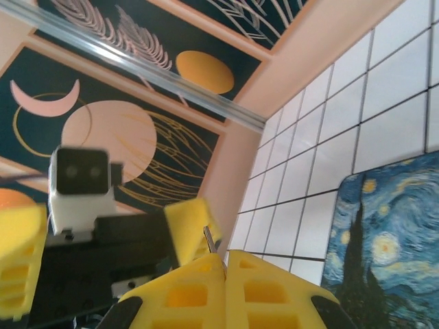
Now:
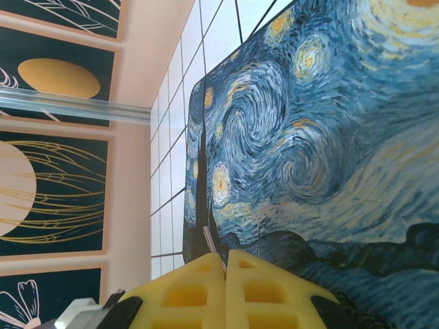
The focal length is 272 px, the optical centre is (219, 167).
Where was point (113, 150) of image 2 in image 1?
[221, 144]
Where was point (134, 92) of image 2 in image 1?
[258, 100]
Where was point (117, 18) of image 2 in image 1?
[281, 34]
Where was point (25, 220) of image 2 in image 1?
[138, 178]
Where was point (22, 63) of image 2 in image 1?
[183, 52]
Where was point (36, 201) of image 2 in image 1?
[150, 165]
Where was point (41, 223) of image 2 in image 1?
[148, 185]
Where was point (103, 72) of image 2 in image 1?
[242, 76]
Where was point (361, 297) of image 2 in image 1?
out of view
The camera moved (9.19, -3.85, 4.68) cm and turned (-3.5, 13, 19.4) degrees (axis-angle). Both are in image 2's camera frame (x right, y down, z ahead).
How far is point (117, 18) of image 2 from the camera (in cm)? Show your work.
Same point in image 1: (281, 34)
Lens distortion: small
Without the rotation = (281, 34) rotated by (3.5, -13, -19.4) degrees = (169, 11)
Shift in x = 169 − 117 = 52 px
Pixels from centre = 169 − 219 = -50 px
Depth = (focal length × move right − pixels from centre × move ahead) ÷ shift = (272 × 9.19 − (-50) × 4.68) ÷ 52 = (2499.68 − (-234)) ÷ 52 = 2733.68 ÷ 52 = 52.6 cm
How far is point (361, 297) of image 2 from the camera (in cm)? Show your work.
Same point in image 1: out of view, so can't triangulate
Depth ≈ 6.6 cm
